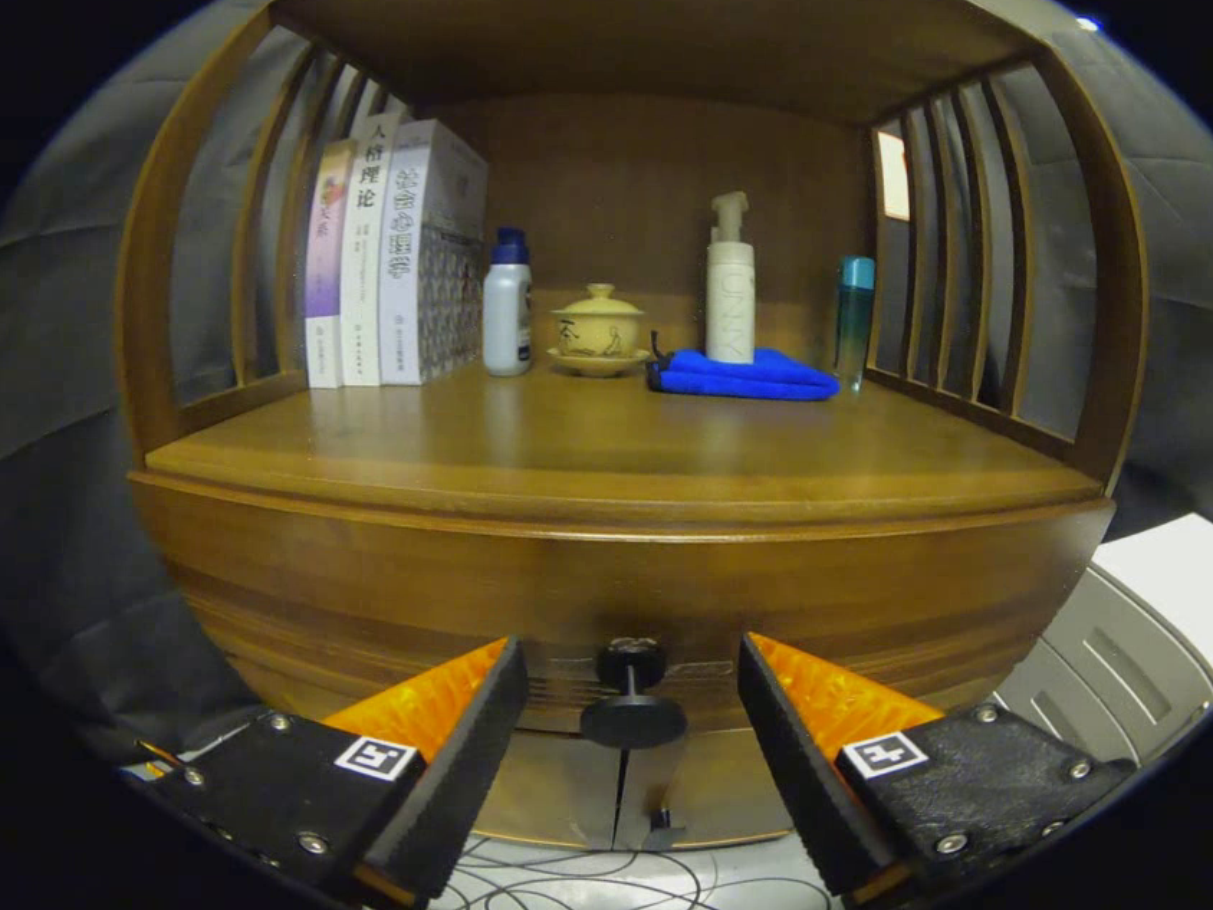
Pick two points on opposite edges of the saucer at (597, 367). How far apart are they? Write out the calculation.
Real size ≈ 7.1 cm
Edge pixels: (556, 362), (644, 363)
Size in the image = √((644 − 556)² + (363 − 362)²) = 88 px
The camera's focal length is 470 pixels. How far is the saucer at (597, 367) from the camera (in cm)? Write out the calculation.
Depth = focal length × real size / size in the image = 470 × 7.1 / 88 = 37.9 cm
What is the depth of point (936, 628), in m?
0.161
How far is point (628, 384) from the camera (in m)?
0.358
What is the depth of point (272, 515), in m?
0.141
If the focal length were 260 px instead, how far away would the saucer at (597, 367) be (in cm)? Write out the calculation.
Depth = focal length × real size / size in the image = 260 × 7.1 / 88 = 21.0 cm
